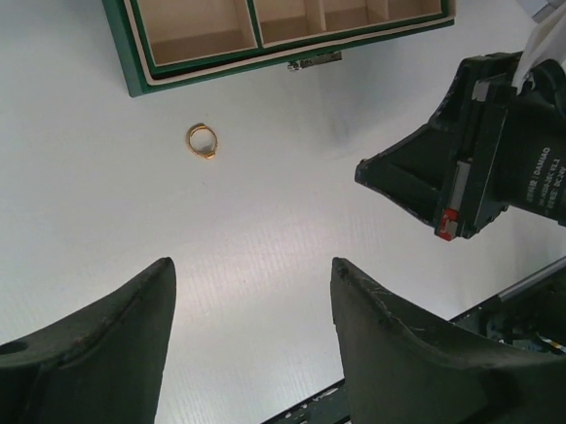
Work out how far the spot at <27, 23> is from the camera's viewpoint. Tell me briefly.

23.9cm or so.

In the actual world, the spot at <85, 374> is how far from the spot at <27, 23>? Tell me briefly.

~25.1cm

Give the depth of the spot at <231, 285> relative to the camera. Tell me briefly.

I'd say 33.7cm.

Calculate the distance from the spot at <62, 162> to the spot at <231, 285>. Tell me briefly.

Approximately 15.5cm.

Let me know the depth of the spot at <62, 162>. Tell me briefly.

It's 26.3cm away.

Work out how far the spot at <112, 61> is from the camera's viewpoint. Tell me briefly.

It's 26.4cm away.

how far the spot at <243, 321> from the spot at <112, 61>
Tell me briefly.

approx 22.2cm

Is the spot at <85, 374> located more distant from the camera compared to the spot at <243, 321>? (yes/no)

no

